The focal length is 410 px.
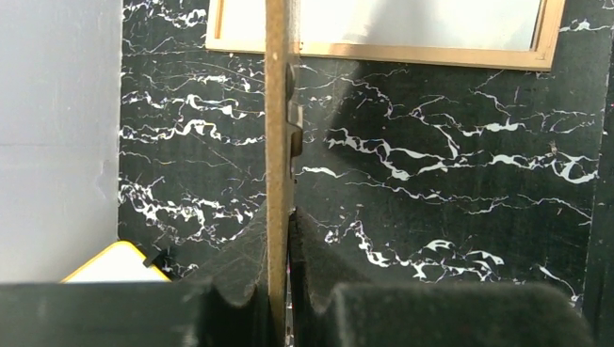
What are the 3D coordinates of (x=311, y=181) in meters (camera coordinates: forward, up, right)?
(0.532, -0.010, 0.005)

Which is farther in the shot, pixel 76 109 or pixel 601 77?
pixel 76 109

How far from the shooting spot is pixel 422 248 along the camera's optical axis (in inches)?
18.43

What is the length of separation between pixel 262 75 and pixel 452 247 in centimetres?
32.7

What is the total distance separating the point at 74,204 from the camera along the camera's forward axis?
0.670 meters

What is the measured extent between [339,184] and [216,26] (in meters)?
0.295

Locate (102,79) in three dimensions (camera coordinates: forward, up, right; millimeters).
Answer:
(687, 164, -356)

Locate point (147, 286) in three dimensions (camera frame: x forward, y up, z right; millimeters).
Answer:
(33, -9, -13)

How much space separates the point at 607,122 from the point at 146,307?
0.454 m

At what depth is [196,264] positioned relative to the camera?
2.109ft

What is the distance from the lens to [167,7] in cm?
64.3

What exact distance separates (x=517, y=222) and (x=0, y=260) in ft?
2.268

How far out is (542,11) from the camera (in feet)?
1.280

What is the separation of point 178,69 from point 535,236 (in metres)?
0.539

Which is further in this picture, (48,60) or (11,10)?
(48,60)

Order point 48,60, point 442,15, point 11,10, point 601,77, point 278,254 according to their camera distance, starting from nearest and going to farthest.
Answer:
1. point 278,254
2. point 601,77
3. point 442,15
4. point 11,10
5. point 48,60

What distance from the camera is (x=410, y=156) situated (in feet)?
1.537

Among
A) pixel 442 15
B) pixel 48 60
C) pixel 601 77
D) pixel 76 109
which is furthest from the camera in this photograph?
pixel 76 109

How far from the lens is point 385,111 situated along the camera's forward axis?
0.479 m

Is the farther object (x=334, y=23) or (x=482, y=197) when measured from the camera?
(x=334, y=23)

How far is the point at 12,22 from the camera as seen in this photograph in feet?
1.841

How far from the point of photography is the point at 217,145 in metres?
0.607

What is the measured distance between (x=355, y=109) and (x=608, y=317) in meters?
0.326
